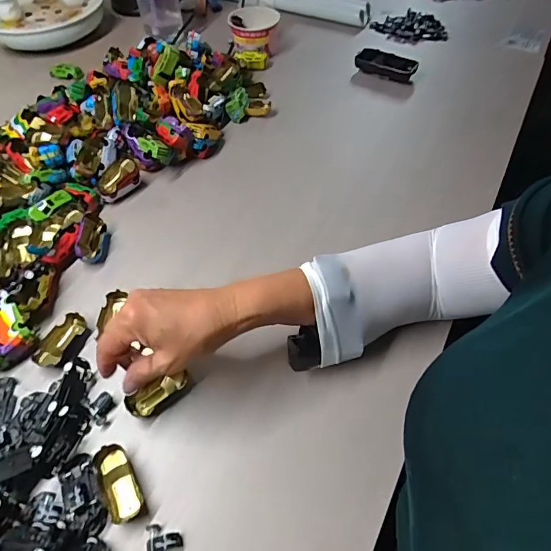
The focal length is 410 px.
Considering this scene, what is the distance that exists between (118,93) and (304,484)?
0.591 metres

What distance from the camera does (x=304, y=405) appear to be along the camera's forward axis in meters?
0.417

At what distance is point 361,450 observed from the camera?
0.395m

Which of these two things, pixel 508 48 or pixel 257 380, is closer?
pixel 257 380

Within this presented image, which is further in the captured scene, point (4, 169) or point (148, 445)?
point (4, 169)

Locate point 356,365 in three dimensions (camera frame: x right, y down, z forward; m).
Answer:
(0.083, 0.093, 0.426)

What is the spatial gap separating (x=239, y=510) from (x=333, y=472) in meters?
0.092

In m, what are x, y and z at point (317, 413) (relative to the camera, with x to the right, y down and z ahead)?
(0.042, 0.138, 0.413)

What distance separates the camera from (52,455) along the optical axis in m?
0.363

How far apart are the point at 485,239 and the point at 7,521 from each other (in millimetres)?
462

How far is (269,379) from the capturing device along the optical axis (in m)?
0.429

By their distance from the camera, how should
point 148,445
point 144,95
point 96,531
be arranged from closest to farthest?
1. point 96,531
2. point 148,445
3. point 144,95

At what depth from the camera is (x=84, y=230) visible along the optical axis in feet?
1.762

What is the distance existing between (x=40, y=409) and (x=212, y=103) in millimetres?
493

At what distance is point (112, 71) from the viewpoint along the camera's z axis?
678mm

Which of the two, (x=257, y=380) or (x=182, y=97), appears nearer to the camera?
(x=257, y=380)

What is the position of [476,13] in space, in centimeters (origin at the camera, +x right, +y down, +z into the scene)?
(38.7, -50.3, 79.7)

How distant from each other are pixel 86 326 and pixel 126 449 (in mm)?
149

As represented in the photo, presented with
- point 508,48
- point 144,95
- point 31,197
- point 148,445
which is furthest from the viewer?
point 508,48

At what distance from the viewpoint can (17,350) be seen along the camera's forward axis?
0.441m

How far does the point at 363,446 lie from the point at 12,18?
1.020 metres

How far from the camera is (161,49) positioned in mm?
658

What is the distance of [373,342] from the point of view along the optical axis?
432mm
